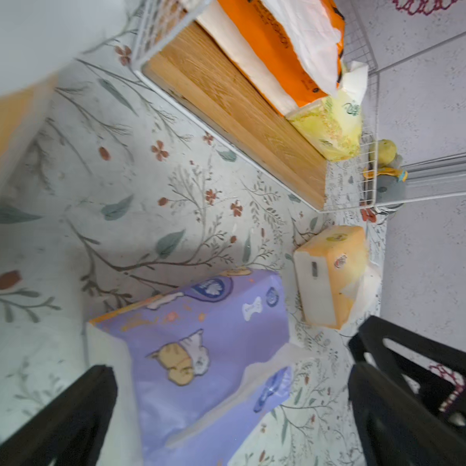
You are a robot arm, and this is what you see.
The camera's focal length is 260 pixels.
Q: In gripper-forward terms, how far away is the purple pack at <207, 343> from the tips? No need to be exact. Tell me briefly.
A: About 2 in along the axis.
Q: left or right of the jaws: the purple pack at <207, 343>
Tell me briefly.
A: The purple pack at <207, 343>? left.
